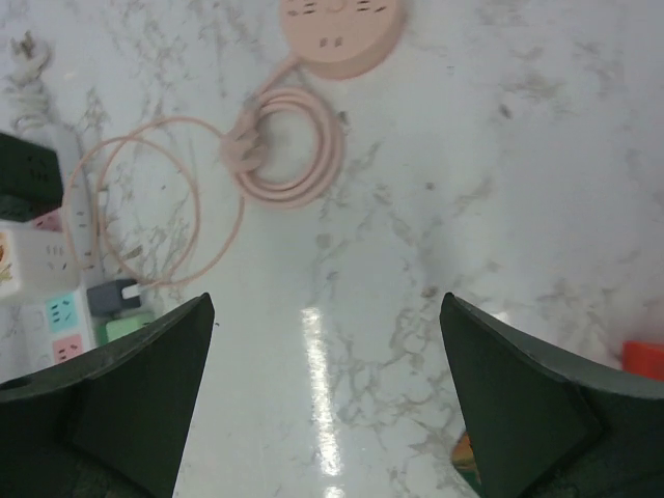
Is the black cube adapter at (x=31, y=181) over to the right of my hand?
No
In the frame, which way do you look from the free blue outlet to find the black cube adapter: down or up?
Up
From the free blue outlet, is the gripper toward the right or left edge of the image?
Right
